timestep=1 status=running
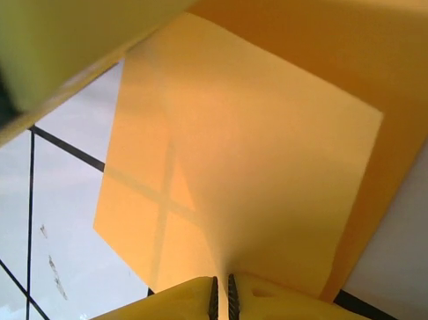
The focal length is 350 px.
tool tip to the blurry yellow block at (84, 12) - 0.079 meters
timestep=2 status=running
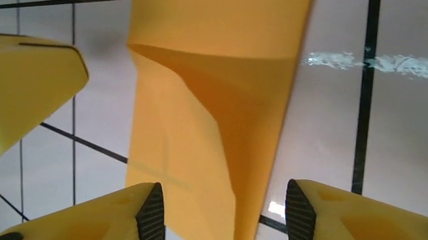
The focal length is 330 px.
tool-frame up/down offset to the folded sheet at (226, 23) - up by 0.027 meters
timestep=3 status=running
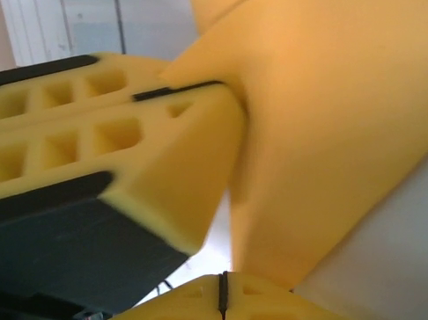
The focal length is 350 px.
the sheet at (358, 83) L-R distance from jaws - right by 0.023 meters
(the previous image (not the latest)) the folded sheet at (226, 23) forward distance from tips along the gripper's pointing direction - 0.076 meters
